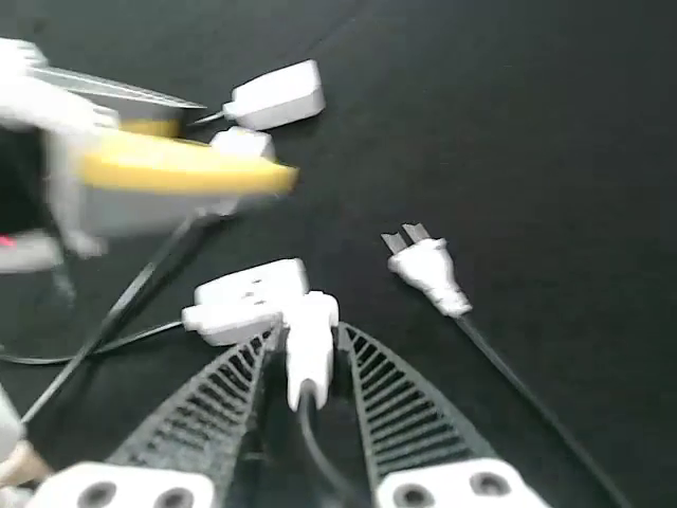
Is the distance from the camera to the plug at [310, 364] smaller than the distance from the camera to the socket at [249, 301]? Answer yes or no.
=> yes
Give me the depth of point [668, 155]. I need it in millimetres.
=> 249 millimetres.
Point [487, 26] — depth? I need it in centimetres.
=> It's about 31.7 centimetres away.
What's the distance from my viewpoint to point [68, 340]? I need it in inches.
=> 9.4 inches from the camera.
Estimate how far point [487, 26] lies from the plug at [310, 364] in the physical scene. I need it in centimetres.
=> Looks like 28.8 centimetres.
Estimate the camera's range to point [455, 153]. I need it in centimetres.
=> Roughly 26.7 centimetres.
